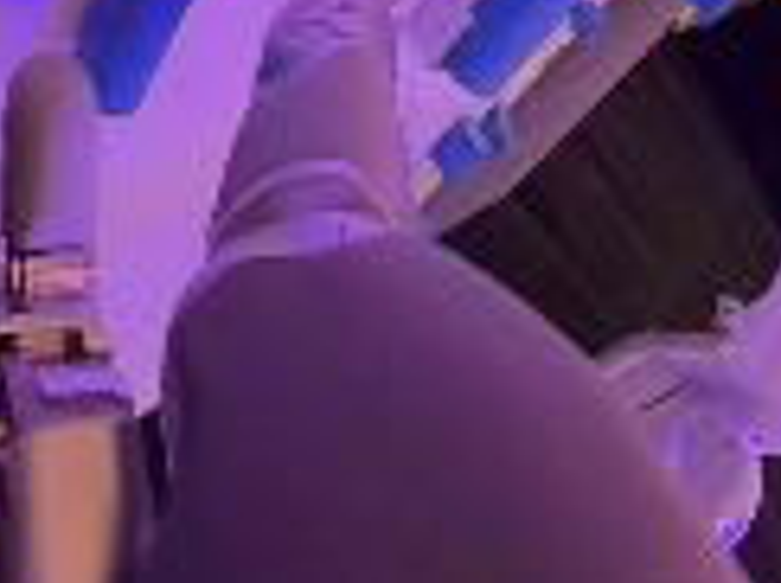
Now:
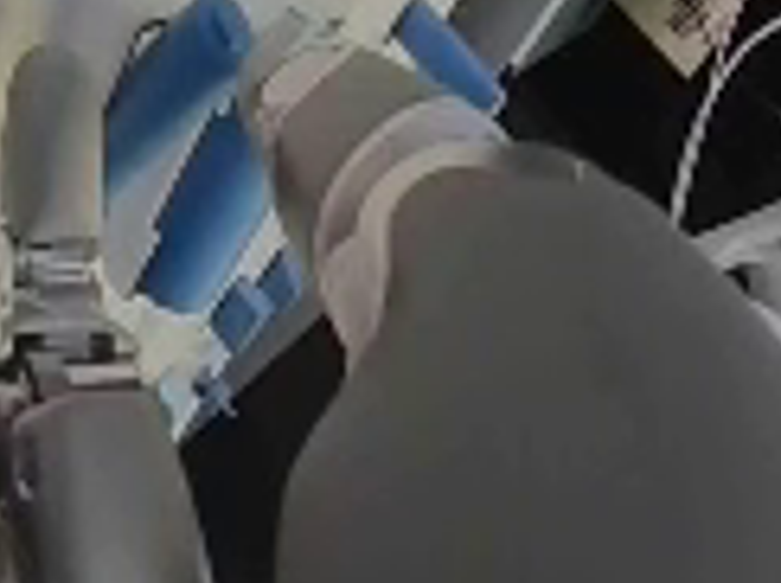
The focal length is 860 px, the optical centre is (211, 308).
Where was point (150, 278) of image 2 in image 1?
[457, 52]
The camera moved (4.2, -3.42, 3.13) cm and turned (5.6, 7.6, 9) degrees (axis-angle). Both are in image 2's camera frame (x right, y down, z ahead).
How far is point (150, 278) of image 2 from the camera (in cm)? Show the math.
Match in image 1: (457, 52)
Lens distortion: too large to triangulate
Depth by eye ≈ 19.8 cm
